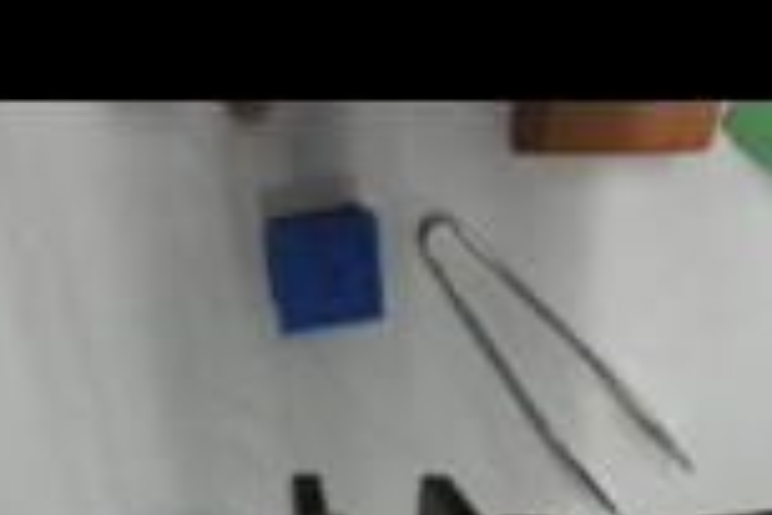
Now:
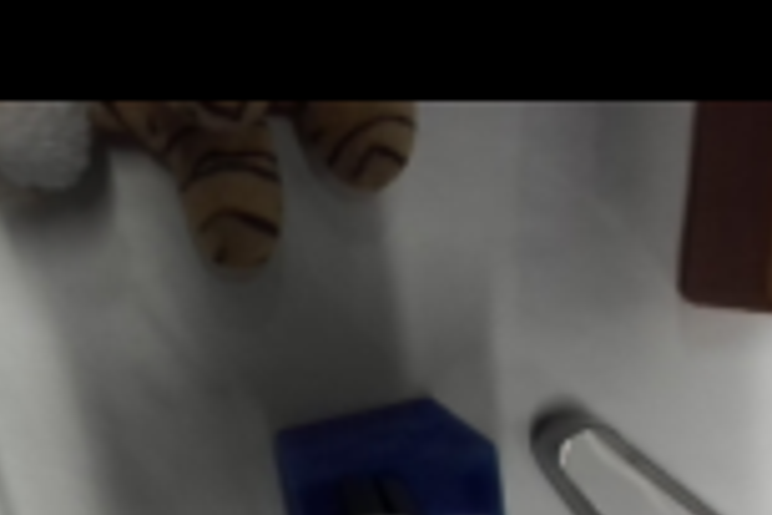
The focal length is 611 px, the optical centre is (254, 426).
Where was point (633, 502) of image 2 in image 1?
[478, 280]
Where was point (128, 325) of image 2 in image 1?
[182, 146]
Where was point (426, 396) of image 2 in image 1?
[355, 202]
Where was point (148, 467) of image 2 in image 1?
[189, 238]
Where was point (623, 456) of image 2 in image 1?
[473, 250]
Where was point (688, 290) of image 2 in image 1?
[515, 143]
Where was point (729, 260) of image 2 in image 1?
[530, 122]
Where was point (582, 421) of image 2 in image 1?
[449, 225]
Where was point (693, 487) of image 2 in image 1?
[515, 272]
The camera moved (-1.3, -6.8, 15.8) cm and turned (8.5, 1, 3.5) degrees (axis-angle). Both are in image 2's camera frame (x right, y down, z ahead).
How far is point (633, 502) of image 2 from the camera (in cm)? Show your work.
Same point in image 1: (478, 280)
Lens distortion: small
With the camera's turn undone = (478, 280) rotated by (-8.5, -1, -3.5) degrees = (454, 361)
Parallax in x = 454 - 633 = -179 px
Pixels from centre = 454 - 254 = 200 px
Depth = (focal length × move right - pixels from centre × move ahead) / parallax = (611 × (-1.3) - 200 × 15.8) / (-179) = (-794.3 - 3160) / (-179) = -3954.3 / (-179) = 22.1 cm
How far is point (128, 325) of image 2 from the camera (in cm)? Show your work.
Same point in image 1: (182, 146)
Lens distortion: small
With the camera's turn undone = (182, 146) rotated by (-8.5, -1, -3.5) degrees = (162, 254)
Parallax in y = 254 - 325 = -71 px
Pixels from centre = 254 - 426 = -172 px
Depth = (focal length × move down - pixels from centre × move ahead) / parallax = (611 × (-6.8) - (-172) × 15.8) / (-71) = (-4154.8 - (-2717.6)) / (-71) = -1437.2 / (-71) = 20.2 cm
